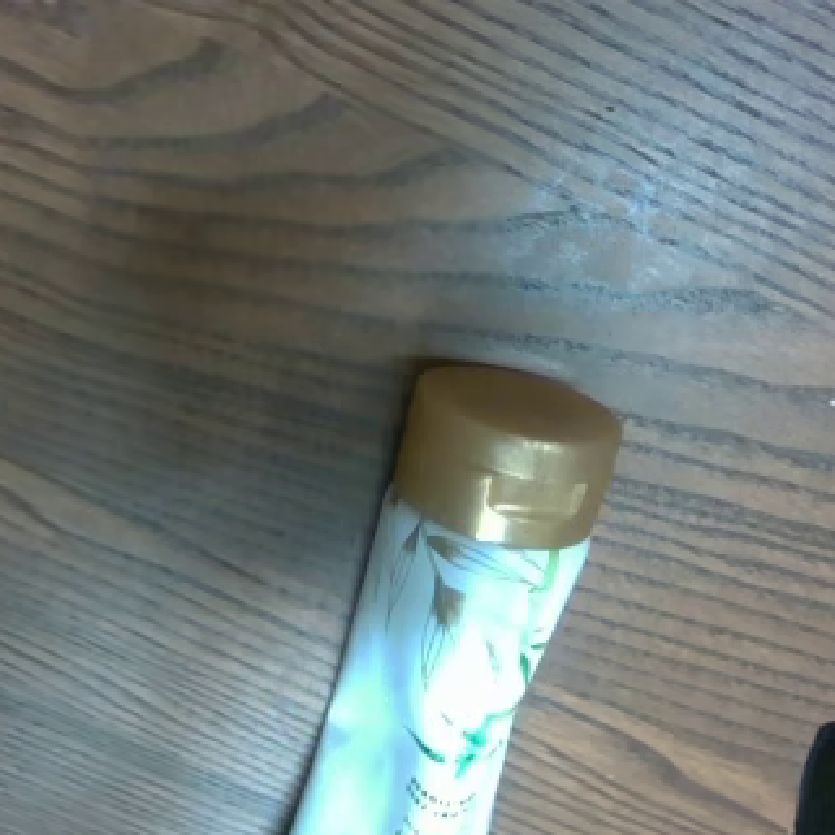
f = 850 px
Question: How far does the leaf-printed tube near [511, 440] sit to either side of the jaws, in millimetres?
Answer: 35 mm to the right

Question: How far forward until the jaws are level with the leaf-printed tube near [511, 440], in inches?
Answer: 3.4 in

